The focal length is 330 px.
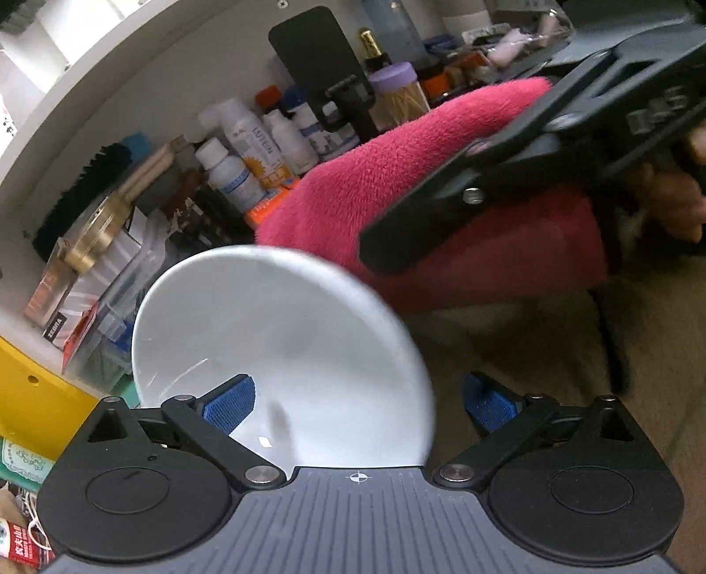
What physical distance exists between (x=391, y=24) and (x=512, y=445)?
1.507 feet

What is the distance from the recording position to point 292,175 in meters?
0.335

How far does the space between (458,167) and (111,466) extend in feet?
0.361

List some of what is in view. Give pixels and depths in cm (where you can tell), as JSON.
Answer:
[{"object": "cloth", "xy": [360, 180], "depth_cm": 9.8}, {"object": "bowl", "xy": [282, 353]}]

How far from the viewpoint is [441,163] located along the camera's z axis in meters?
0.090

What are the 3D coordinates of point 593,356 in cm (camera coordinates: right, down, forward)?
(11.3, 2.8, 12.8)

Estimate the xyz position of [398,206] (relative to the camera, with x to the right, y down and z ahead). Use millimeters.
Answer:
(10, -24, 85)

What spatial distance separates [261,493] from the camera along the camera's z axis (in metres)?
0.052

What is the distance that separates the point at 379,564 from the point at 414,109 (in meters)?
0.341

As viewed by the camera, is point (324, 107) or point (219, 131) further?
point (219, 131)

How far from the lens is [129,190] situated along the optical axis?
0.251 metres

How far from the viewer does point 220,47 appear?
0.273 meters

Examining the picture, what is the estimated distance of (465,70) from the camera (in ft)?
1.038

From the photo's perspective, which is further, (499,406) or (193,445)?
(499,406)

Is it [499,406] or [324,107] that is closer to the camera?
[499,406]

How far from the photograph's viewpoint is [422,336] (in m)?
0.180

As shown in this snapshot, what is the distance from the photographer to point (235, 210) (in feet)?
0.975

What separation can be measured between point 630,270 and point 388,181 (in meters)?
0.152
